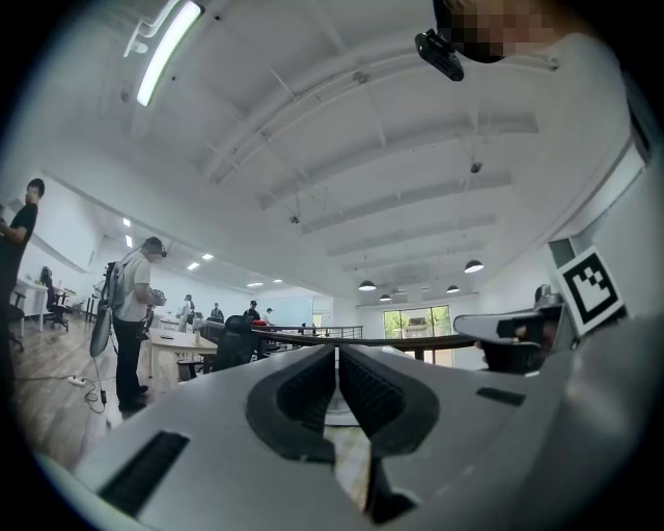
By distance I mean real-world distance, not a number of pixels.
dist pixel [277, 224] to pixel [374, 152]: 2.79 m.
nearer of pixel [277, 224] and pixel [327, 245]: Pixel [277, 224].
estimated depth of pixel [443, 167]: 2.36 m.
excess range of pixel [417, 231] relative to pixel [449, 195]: 1.32 m.
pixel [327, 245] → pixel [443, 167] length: 3.92 m.
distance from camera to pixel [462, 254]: 4.71 m.
